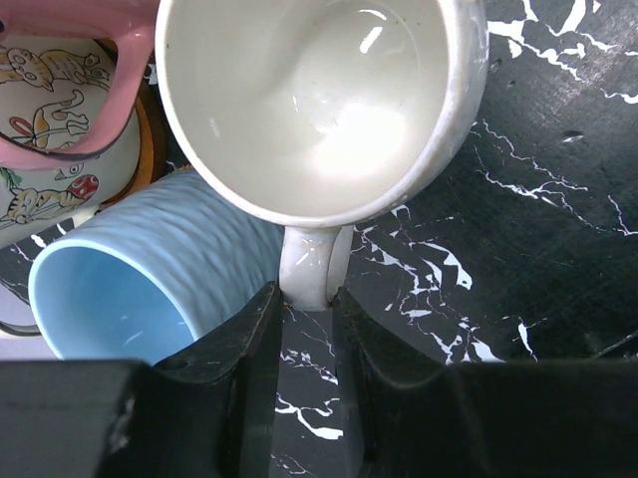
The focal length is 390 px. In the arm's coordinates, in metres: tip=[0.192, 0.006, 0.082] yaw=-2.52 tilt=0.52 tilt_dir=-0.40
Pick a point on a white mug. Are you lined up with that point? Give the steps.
White mug: at (333, 109)
Going straight down, the gripper lands at: (307, 291)
Gap right in the picture ≈ 0.006 m
Gap up in the picture ≈ 0.065 m
Picture right, in the arm's axes = (cos(yaw), sin(yaw)) = (cos(-2.52), sin(-2.52)) = (-0.813, -0.582)
Picture up, in the arm's axes = (-sin(yaw), cos(yaw)) = (0.582, -0.813)
Move = gap right * picture right + gap up * picture up = 0.006 * (-0.813, -0.582) + 0.065 * (0.582, -0.813) = (0.033, -0.056) m
New position = tip + move = (0.192, 0.006) + (0.033, -0.056) = (0.225, -0.050) m
Length of the move = sqrt(0.033^2 + (-0.056)^2) = 0.065 m
Lined up (within 0.02 m)? 0.065 >= 0.02, so no
